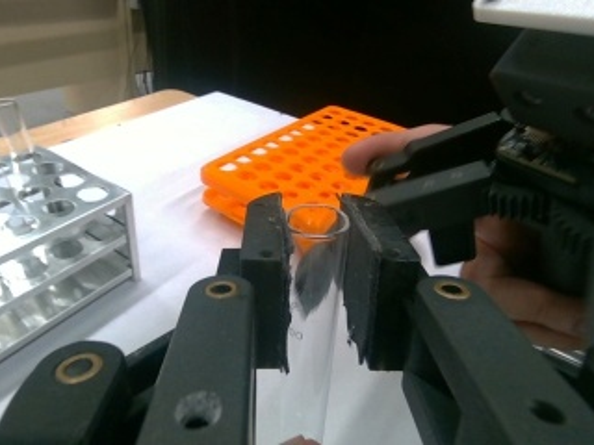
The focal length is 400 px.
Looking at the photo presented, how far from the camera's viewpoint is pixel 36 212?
0.221m

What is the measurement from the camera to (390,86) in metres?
1.113

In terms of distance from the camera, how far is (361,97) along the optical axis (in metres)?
1.175

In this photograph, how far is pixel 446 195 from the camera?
0.500 feet

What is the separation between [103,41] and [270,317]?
1878 millimetres

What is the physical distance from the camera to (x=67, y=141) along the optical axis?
48.7 cm

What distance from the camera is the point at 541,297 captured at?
174 millimetres

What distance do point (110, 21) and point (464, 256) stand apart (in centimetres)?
185.2

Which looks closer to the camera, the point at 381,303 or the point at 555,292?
the point at 381,303

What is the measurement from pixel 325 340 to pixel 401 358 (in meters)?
0.021

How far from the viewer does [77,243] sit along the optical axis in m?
0.241

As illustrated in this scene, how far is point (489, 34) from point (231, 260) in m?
1.058

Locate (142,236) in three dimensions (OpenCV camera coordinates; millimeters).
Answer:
(-130, 12, 331)

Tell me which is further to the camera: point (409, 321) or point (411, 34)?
point (411, 34)

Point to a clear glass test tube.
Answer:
[314,306]

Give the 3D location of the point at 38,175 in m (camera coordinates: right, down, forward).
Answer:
(-0.168, -0.031, 0.250)

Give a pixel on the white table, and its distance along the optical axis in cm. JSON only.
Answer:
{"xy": [177, 151], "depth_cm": 46.2}

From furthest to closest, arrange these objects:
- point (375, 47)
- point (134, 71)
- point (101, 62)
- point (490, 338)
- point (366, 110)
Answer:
point (134, 71) > point (101, 62) > point (366, 110) > point (375, 47) > point (490, 338)

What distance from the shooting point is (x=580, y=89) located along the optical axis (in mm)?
107
